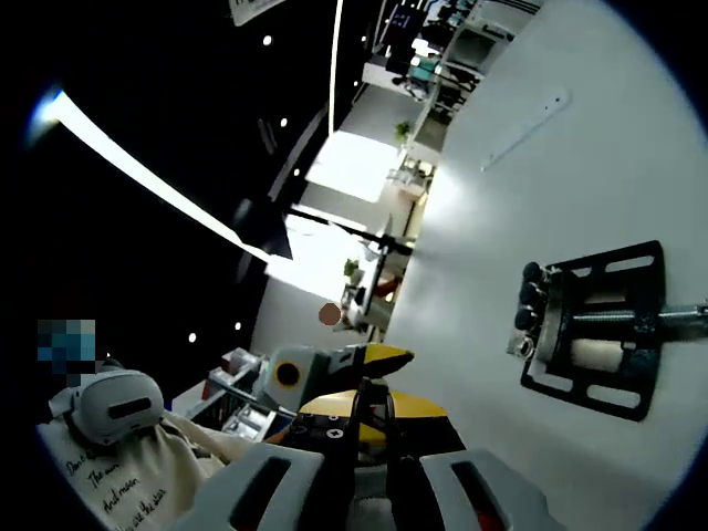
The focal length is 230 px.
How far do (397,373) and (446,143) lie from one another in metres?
0.977

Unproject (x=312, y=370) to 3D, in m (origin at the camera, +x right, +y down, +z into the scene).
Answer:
(-0.057, 0.096, 0.240)

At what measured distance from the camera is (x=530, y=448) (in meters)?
0.142

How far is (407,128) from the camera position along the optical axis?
345.7 cm

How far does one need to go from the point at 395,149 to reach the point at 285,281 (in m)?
3.480

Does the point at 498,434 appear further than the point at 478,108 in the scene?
No

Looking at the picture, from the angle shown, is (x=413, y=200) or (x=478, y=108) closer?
(x=478, y=108)

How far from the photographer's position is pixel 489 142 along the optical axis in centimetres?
45.9

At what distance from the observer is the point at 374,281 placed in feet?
3.121

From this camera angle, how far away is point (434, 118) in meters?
2.941

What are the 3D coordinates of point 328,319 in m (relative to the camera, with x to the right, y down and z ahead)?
(-0.562, 0.577, 3.560)

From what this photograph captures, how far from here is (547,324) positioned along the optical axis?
15.5 cm

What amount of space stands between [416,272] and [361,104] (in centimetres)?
519.4

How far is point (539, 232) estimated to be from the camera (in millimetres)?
246

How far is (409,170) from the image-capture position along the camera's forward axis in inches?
154.98

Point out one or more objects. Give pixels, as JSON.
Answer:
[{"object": "vise", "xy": [597, 331]}]

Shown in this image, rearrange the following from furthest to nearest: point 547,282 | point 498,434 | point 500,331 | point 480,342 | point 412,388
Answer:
point 412,388 → point 480,342 → point 500,331 → point 498,434 → point 547,282

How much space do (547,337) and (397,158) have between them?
15.265ft
